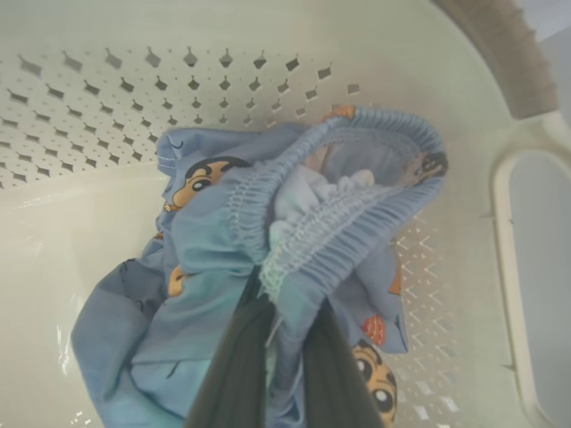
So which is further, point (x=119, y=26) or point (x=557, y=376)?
Point (x=557, y=376)
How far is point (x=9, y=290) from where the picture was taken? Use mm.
165 millimeters
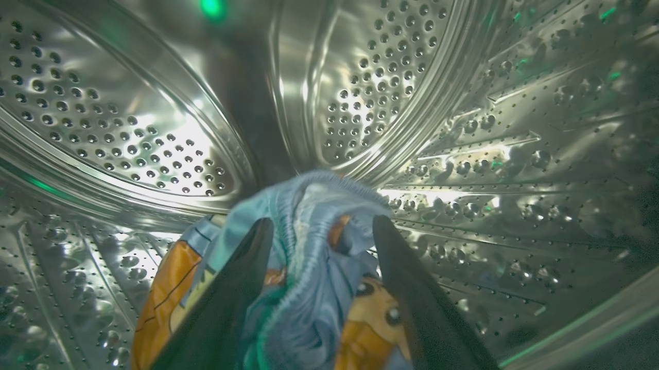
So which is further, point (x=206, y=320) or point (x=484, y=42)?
Point (x=484, y=42)
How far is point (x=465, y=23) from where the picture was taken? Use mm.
226 millimeters
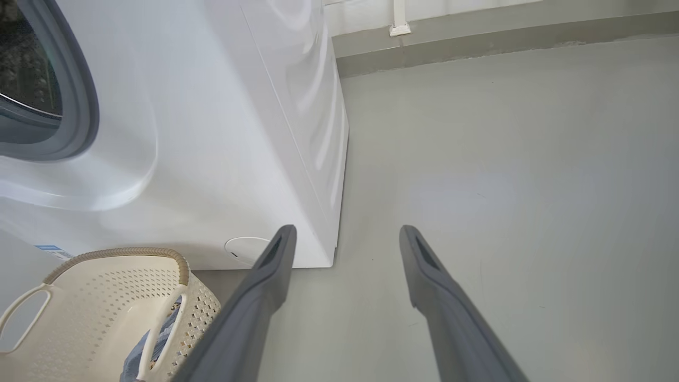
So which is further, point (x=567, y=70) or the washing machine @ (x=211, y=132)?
Point (x=567, y=70)
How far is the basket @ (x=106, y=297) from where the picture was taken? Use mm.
458 millimeters
